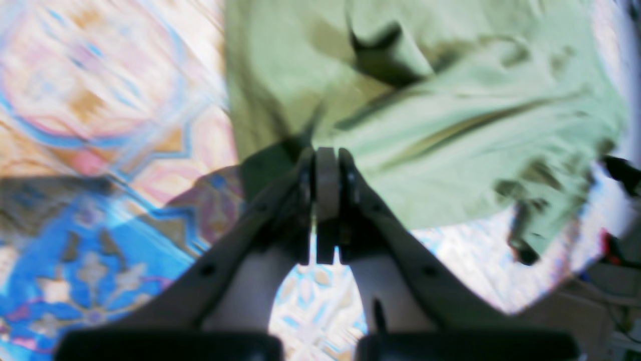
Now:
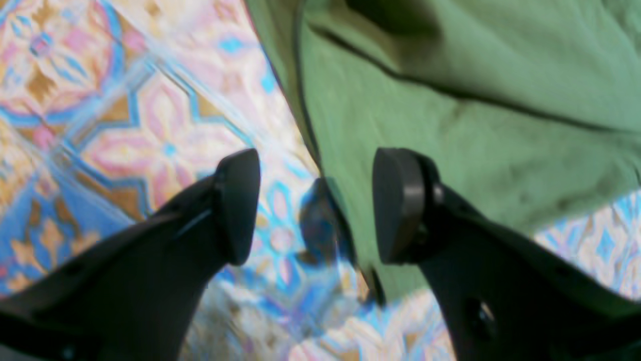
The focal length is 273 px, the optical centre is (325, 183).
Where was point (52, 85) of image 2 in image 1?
[101, 106]
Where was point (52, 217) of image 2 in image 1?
[94, 249]
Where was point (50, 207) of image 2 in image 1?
[93, 238]
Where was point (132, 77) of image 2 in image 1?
[190, 108]
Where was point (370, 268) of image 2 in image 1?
hidden
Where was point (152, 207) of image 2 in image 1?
[199, 237]
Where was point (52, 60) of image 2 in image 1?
[104, 79]
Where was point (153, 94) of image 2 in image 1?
[207, 125]
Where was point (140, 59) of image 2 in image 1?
[199, 90]
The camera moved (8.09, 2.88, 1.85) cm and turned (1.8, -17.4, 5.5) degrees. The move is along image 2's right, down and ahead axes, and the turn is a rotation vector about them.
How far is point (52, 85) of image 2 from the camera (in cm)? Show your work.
Same point in image 1: (101, 106)
Lens distortion: small
Corrected for the turn = (101, 106) rotated by (-1.8, 17.4, -5.5) degrees = (211, 142)
Parallax in x = 211 − 52 = 159 px
Pixels from centre = 211 − 325 = -114 px
Depth = (focal length × move right − pixels from centre × move ahead) / parallax = (273 × 8.09 − (-114) × 1.85) / 159 = (2208.57 − (-210.9)) / 159 = 2419.47 / 159 = 15.2 cm
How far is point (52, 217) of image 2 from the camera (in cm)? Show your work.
Same point in image 1: (94, 249)
Lens distortion: small
Corrected for the turn = (94, 249) rotated by (-1.8, 17.4, -5.5) degrees = (215, 261)
Parallax in x = 215 − 52 = 163 px
Pixels from centre = 215 − 325 = -110 px
Depth = (focal length × move right − pixels from centre × move ahead) / parallax = (273 × 8.09 − (-110) × 1.85) / 163 = (2208.57 − (-203.5)) / 163 = 2412.07 / 163 = 14.8 cm
